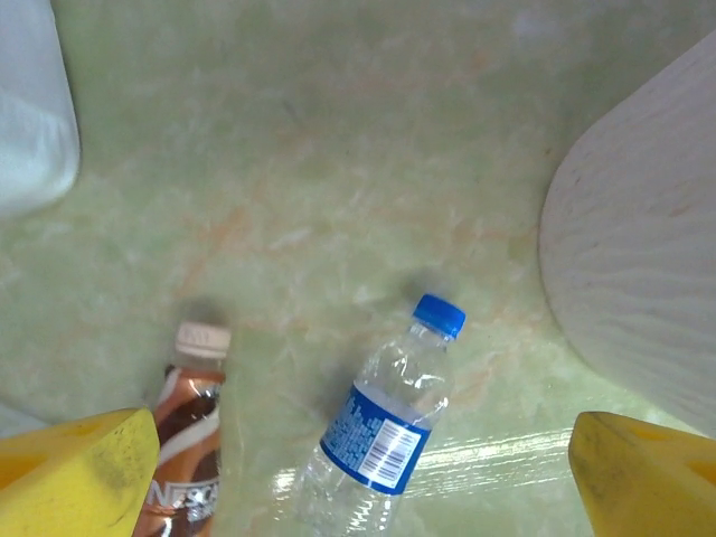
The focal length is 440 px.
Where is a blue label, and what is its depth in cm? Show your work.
Location: (369, 442)
Edge pixels: (335, 420), (413, 467)
Size in the image = √((413 - 335)² + (467 - 420)²) = 91 px
True size ≈ 5.2 cm
Distance from the camera = focal length · true size / size in the image = 440 · 5.2 / 91 = 25.1 cm
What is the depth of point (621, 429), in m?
0.079
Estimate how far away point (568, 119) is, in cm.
30.2
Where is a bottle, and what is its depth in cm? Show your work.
Location: (351, 483)
Edge pixels: (346, 402), (427, 440)
Size in the image = √((427 - 346)² + (440 - 402)²) = 89 px
True size ≈ 5.1 cm
Distance from the camera = focal length · true size / size in the image = 440 · 5.1 / 89 = 25.2 cm
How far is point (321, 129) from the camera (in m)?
0.299
